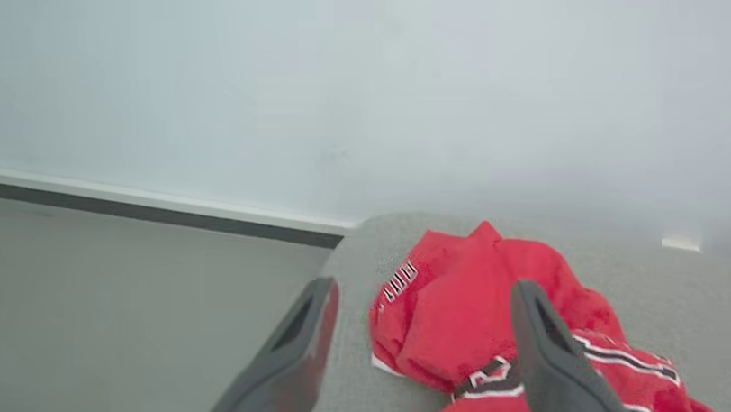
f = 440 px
camera range to the spot at (708, 33): 46.1 cm
Distance (the spot at (42, 64), the spot at (708, 33)): 86.4 cm
3D distance between the spot at (394, 75) and the spot at (130, 202): 53.9 cm
estimated depth of the spot at (191, 45): 63.0 cm
direct distance the spot at (524, 76)–the spot at (191, 45): 42.8 cm
